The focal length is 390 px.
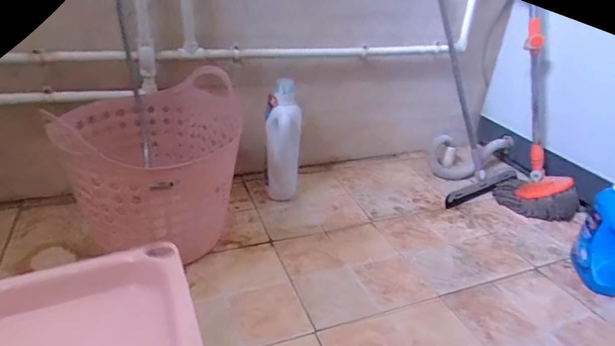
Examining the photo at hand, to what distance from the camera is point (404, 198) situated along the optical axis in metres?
1.221

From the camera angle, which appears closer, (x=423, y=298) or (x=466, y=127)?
(x=423, y=298)

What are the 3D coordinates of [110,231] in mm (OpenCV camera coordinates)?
(-393, 117, 774)

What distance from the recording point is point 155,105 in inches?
39.43

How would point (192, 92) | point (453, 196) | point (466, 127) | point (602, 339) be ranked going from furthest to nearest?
point (466, 127) > point (453, 196) > point (192, 92) > point (602, 339)

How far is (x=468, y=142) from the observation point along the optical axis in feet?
4.830

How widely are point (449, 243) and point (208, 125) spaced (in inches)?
27.99

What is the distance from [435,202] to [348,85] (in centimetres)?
45.5

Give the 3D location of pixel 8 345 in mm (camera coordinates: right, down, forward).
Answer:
(-264, 152, 343)

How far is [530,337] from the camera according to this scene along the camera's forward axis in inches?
30.43

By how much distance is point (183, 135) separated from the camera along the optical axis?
1037 millimetres

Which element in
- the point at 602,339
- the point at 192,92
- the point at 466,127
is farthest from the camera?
the point at 466,127

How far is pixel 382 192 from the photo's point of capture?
4.064 feet

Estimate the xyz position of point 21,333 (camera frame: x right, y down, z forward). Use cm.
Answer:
(-25.8, 14.5, 35.1)

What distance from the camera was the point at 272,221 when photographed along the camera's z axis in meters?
1.066

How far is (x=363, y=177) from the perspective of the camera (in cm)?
128.3

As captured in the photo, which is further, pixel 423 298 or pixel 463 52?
pixel 463 52

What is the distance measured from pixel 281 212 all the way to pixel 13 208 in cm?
68.6

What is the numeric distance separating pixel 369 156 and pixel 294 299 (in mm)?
715

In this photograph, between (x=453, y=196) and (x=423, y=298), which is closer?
(x=423, y=298)

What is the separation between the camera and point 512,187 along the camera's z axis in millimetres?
1244

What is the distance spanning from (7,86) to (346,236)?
0.875 metres

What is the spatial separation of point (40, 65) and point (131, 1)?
24.6cm
